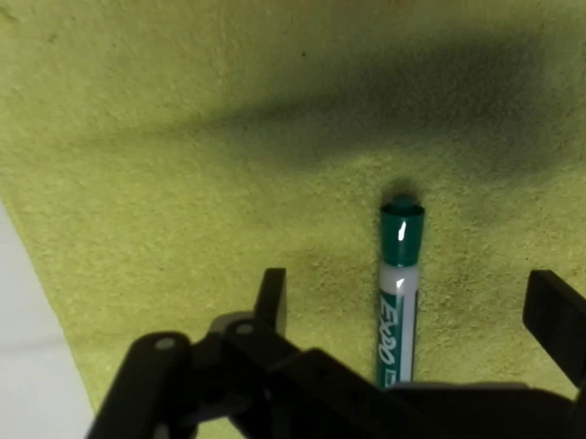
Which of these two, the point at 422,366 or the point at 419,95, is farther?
the point at 422,366

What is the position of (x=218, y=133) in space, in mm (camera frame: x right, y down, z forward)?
(-29, -34, 180)

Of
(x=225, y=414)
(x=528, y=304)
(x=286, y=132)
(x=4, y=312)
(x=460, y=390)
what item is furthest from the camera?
(x=4, y=312)

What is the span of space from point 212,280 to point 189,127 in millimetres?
69

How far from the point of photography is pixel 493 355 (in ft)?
0.707

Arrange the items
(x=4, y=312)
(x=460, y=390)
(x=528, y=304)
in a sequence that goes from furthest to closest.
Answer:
1. (x=4, y=312)
2. (x=528, y=304)
3. (x=460, y=390)

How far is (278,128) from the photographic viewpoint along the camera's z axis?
0.586ft

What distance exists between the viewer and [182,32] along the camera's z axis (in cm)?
16.8

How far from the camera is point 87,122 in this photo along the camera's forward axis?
0.592 feet

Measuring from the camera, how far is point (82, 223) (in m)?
0.196

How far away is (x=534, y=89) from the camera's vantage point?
0.552ft

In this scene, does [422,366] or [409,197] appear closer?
[409,197]

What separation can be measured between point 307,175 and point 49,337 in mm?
145

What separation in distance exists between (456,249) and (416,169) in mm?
43

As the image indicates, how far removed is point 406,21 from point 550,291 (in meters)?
0.107

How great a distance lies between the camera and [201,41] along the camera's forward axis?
0.168 metres

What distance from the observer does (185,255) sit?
201 millimetres

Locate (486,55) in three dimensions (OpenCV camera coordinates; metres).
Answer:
(0.073, -0.062, 0.165)

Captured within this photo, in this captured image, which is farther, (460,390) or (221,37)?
(221,37)

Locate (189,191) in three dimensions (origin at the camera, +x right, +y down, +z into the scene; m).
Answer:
(-0.043, -0.012, 0.190)

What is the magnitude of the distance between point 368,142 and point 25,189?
0.141m

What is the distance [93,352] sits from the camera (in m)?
0.222

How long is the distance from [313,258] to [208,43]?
0.318 ft
